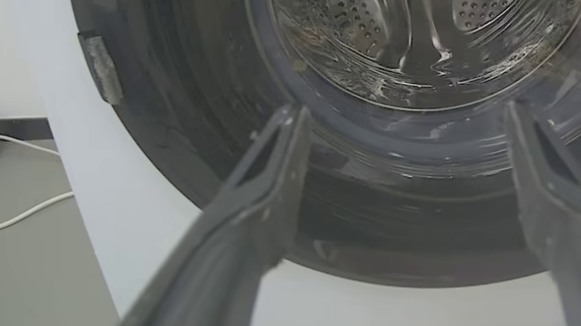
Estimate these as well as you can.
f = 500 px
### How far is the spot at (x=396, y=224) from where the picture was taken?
The camera is 16.2 inches from the spot at (x=396, y=224).

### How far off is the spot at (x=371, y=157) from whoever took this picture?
16.2 inches.

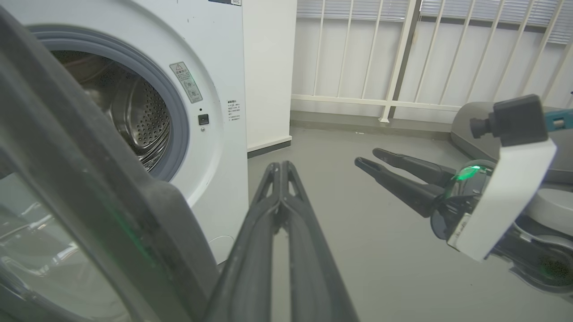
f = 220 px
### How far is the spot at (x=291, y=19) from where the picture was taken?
The camera is 45.7 inches from the spot at (x=291, y=19).

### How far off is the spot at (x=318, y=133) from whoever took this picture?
67.2 inches.

